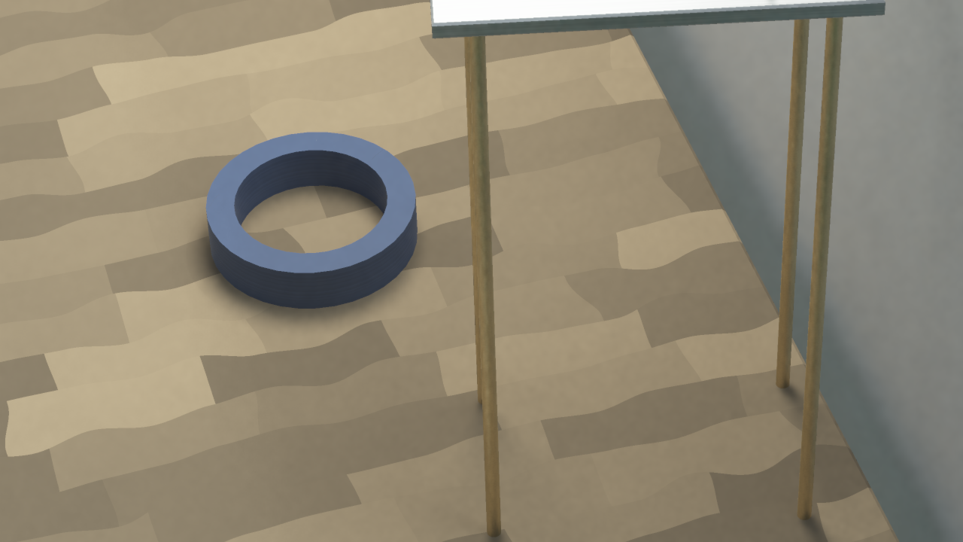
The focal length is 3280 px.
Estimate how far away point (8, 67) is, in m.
1.743
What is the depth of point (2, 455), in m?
1.536
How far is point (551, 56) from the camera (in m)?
1.737
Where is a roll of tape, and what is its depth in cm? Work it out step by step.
Location: (318, 269)
Edge pixels: (208, 232), (415, 208)
Span in pixels = √((415 - 208)² + (232 - 208)²) = 208 px
Actual span ≈ 10.2 cm
Distance = focal length · actual span / span in pixels = 3280 · 10.2 / 208 = 160.8 cm
